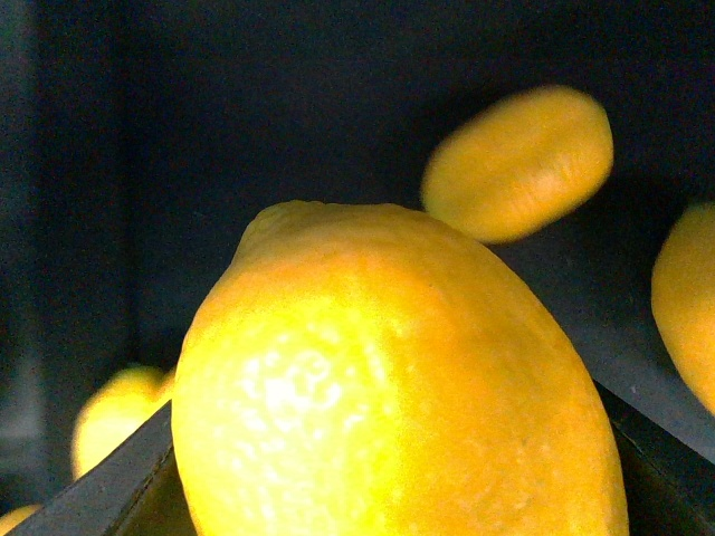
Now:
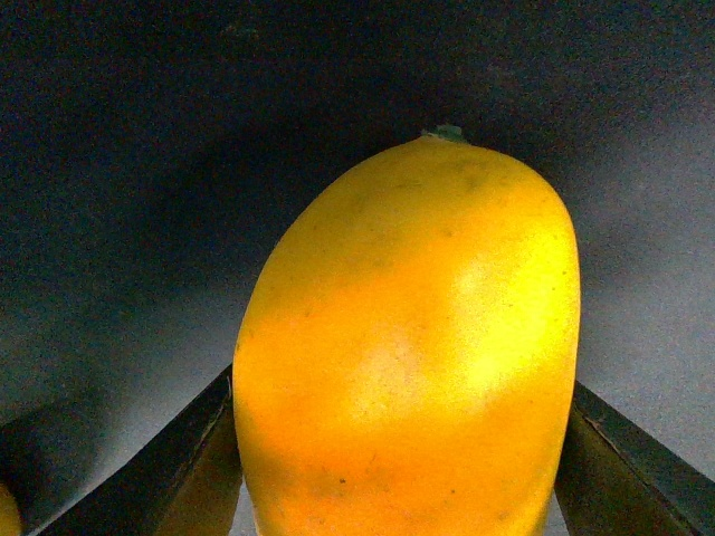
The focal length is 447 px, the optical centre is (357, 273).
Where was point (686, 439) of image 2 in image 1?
out of view
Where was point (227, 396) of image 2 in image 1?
on the gripper
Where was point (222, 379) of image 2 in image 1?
on the gripper
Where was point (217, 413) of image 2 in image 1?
on the gripper
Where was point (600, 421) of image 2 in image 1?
on the gripper
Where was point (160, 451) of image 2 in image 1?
on the gripper
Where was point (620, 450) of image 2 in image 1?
on the gripper
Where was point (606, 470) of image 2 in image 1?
on the gripper
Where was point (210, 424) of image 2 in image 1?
on the gripper
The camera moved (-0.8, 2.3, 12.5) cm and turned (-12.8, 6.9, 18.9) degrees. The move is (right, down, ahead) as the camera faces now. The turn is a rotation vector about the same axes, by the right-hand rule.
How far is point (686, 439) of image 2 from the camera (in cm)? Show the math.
Match in image 1: out of view, so can't triangulate
Depth ~ 10.3 cm
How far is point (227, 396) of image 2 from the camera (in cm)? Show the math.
Match in image 1: it moves with the camera, so can't triangulate
Depth ~ 8.0 cm
